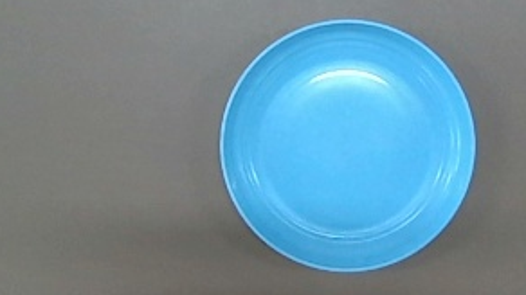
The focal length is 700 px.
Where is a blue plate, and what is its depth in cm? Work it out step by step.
Pixel: (350, 130)
Edges: (222, 145), (474, 145)
Apparent size = 474 - 222 = 252 px
Actual size: about 19.5 cm
Distance from the camera = focal length * actual size / apparent size = 700 * 19.5 / 252 = 54.2 cm
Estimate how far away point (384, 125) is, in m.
0.557
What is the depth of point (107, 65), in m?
0.563
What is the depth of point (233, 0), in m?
0.557
